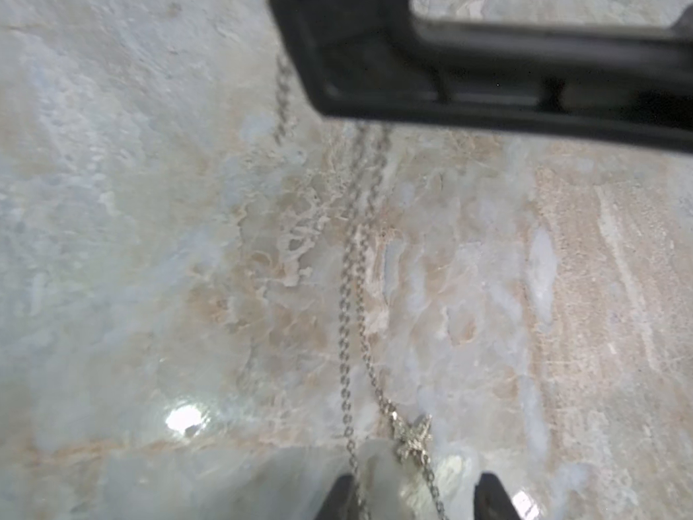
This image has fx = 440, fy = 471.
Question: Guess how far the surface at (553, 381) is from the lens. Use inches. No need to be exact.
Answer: 5 inches.

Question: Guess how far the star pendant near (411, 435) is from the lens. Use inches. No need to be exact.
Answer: 5 inches.

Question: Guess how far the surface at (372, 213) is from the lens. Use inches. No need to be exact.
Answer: 6 inches.

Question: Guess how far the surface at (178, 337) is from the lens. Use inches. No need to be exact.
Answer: 5 inches.

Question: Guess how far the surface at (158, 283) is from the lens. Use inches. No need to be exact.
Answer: 5 inches.

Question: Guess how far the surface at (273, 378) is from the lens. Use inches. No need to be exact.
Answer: 5 inches.

